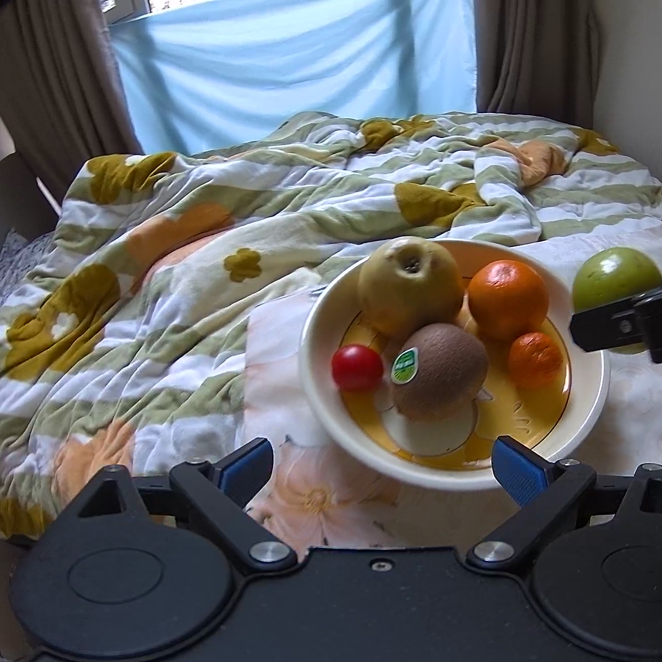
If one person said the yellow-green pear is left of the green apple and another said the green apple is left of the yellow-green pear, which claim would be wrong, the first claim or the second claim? the second claim
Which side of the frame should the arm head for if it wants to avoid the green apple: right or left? left
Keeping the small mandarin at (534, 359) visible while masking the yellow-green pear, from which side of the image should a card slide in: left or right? left
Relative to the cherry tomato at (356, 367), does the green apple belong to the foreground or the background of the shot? the foreground
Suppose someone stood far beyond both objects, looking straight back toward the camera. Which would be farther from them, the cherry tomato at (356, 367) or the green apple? the green apple
